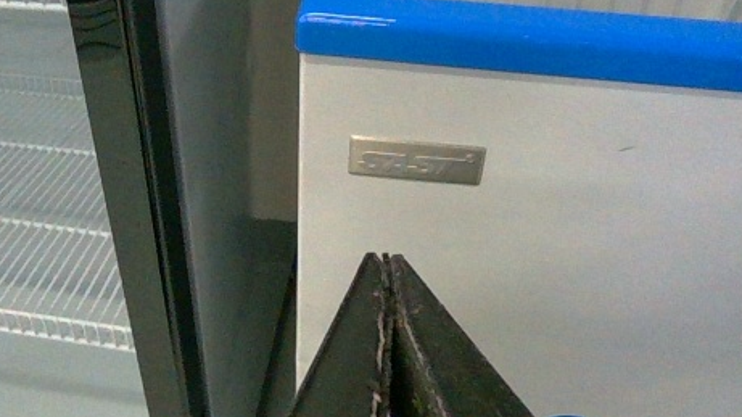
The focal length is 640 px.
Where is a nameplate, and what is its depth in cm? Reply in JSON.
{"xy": [414, 161], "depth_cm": 34.2}
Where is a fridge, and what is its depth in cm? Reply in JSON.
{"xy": [567, 165], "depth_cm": 33.3}
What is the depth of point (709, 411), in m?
0.419
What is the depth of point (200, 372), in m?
0.539
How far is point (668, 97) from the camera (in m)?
0.306
